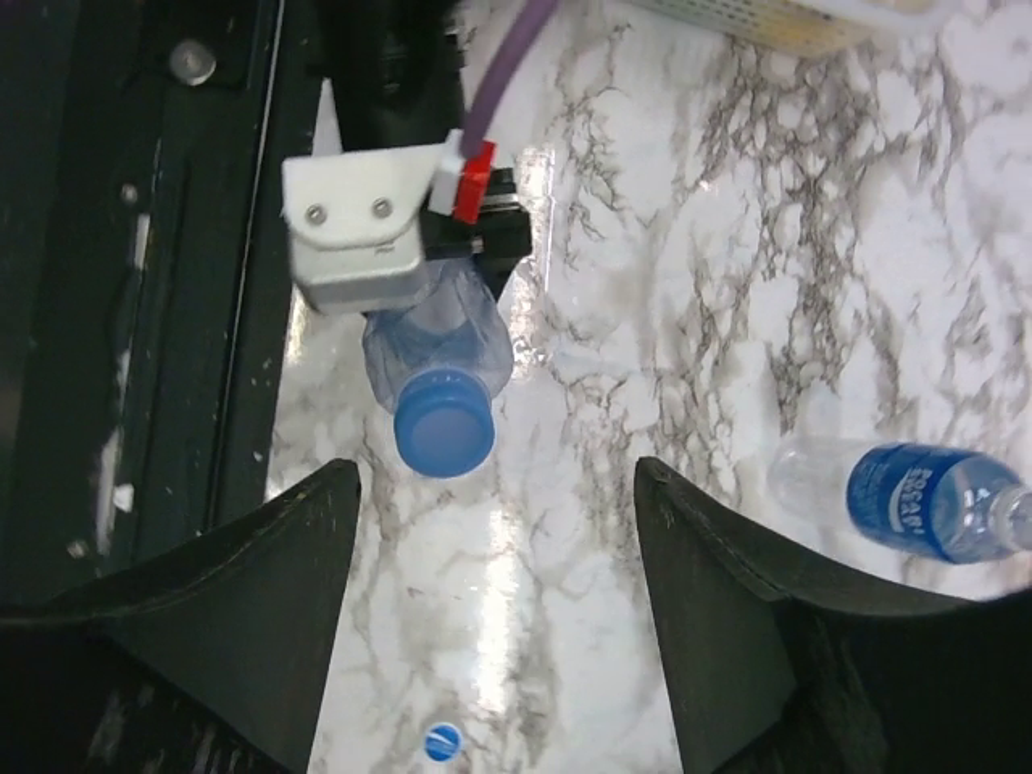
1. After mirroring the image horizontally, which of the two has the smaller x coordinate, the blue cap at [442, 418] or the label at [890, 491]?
the label
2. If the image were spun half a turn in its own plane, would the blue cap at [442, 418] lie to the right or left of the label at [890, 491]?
right
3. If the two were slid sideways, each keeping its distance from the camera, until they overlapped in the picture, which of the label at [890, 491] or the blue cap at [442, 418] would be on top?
the blue cap
